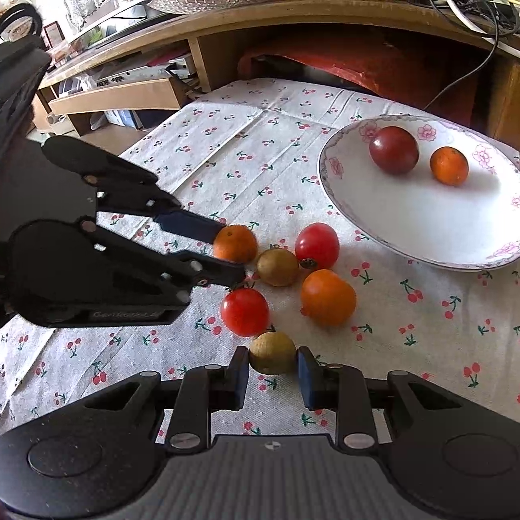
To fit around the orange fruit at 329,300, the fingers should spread 0.034 metres.
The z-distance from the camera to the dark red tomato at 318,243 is 0.185 metres.
